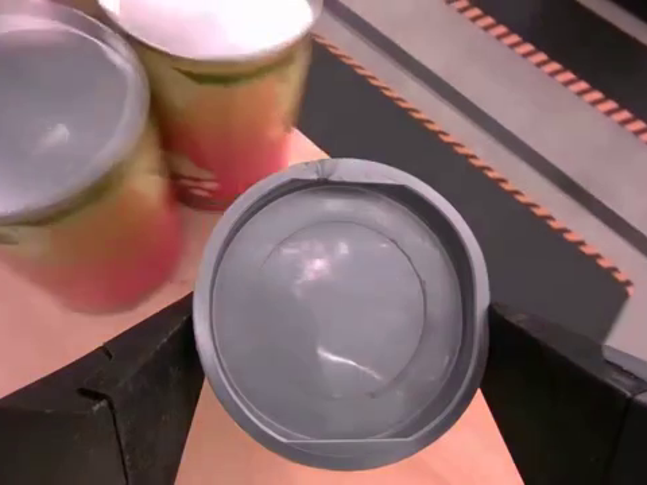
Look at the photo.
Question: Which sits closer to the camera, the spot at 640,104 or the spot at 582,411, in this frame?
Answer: the spot at 582,411

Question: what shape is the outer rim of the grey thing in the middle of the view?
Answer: Its outer rim is circular.

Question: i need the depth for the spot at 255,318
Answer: 95 mm

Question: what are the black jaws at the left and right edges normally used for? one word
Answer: Gripping

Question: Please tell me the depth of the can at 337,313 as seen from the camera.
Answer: 98 mm

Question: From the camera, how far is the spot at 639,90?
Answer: 1763 mm

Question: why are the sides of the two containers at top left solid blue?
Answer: They aren't blue, their sides go from yellow to pinkish red.

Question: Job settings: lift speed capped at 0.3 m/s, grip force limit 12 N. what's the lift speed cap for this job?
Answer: 0.3 m/s

